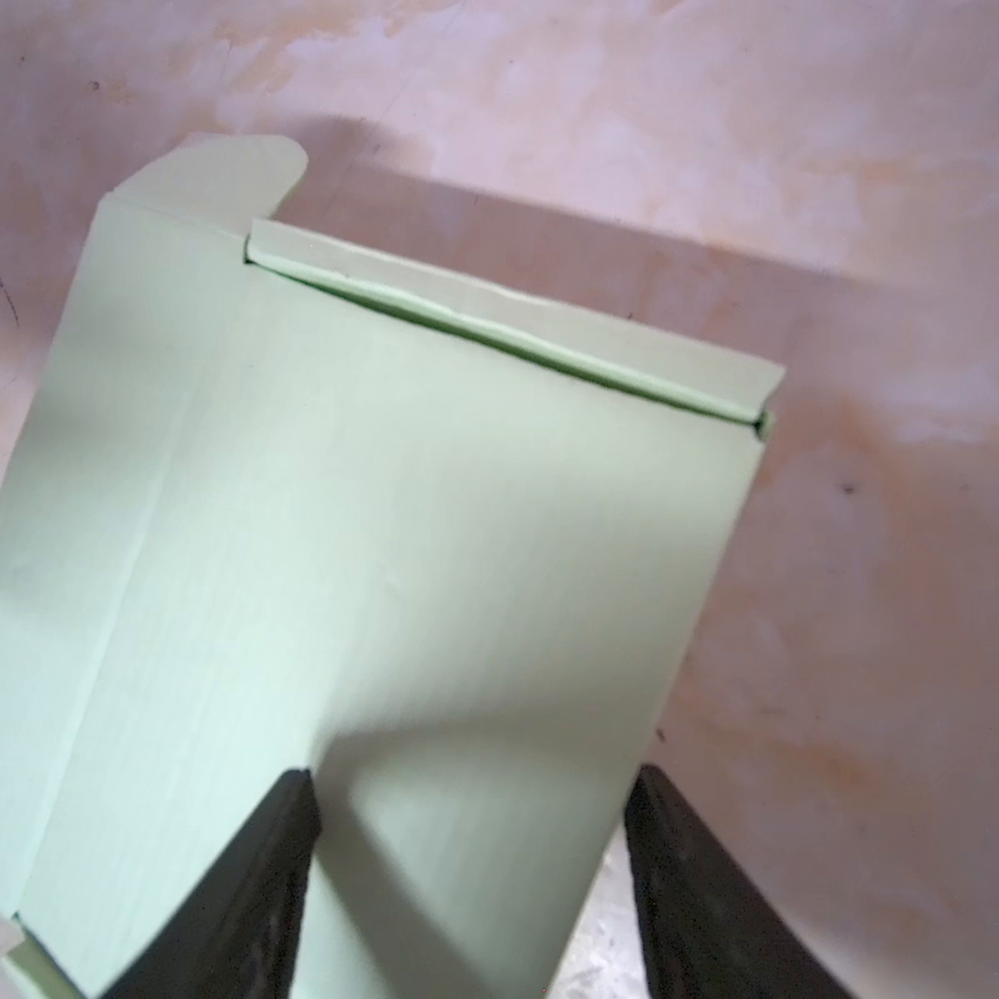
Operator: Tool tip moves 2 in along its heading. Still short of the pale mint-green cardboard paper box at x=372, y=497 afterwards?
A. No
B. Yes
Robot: A. No
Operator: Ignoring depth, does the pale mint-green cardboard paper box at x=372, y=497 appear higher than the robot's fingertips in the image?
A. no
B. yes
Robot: B. yes
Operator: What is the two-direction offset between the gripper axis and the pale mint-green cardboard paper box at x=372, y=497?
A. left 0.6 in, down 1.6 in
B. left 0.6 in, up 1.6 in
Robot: B. left 0.6 in, up 1.6 in
